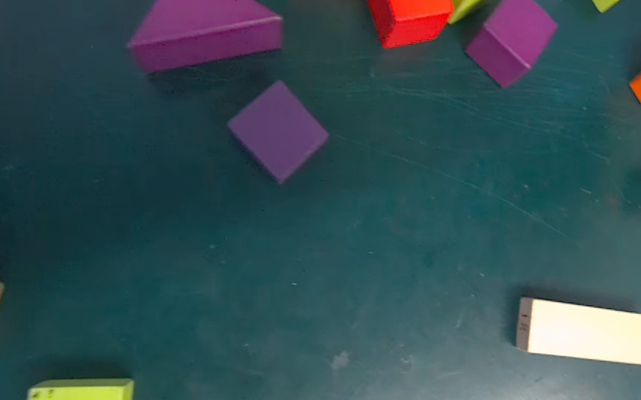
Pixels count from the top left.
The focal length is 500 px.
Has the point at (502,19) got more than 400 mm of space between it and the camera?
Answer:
No.
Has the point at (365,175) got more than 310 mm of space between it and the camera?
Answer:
No.
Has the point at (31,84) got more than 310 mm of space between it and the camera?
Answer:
No.
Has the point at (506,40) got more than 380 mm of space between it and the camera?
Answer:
No.
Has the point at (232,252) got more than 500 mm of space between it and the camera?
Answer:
No.
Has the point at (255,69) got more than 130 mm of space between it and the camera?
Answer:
Yes.
